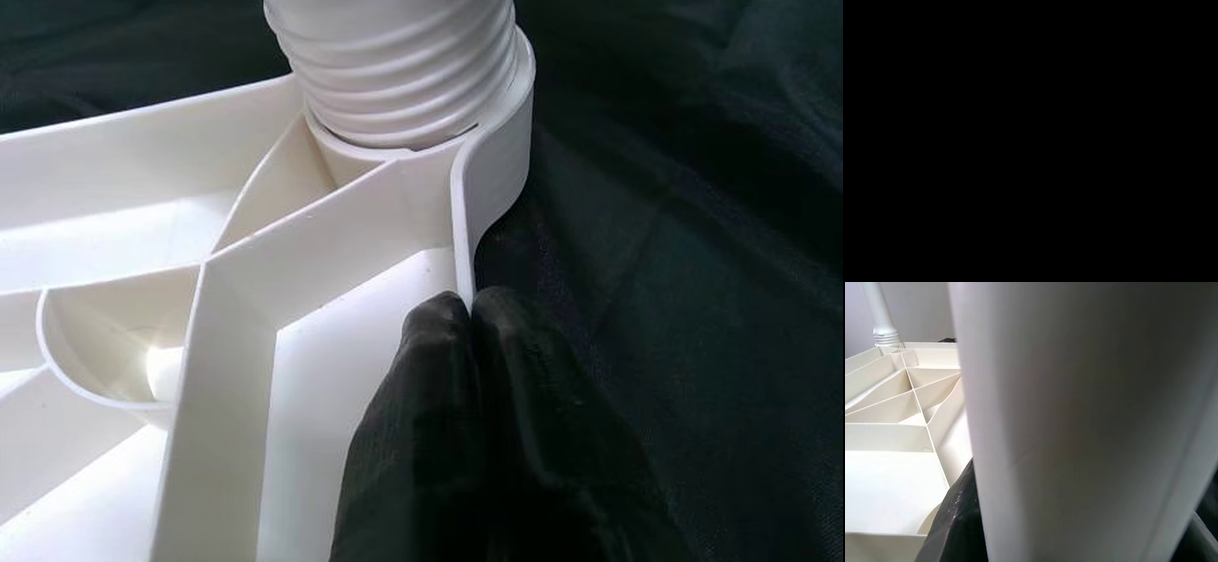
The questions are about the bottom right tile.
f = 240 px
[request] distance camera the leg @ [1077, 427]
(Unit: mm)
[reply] 51 mm
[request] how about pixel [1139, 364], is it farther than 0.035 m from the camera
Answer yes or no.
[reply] yes
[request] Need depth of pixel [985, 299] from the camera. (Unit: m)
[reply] 0.047 m
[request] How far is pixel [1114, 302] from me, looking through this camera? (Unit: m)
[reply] 0.042 m
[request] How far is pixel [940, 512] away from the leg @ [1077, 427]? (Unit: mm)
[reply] 43 mm
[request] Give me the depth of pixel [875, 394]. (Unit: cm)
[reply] 30.7 cm
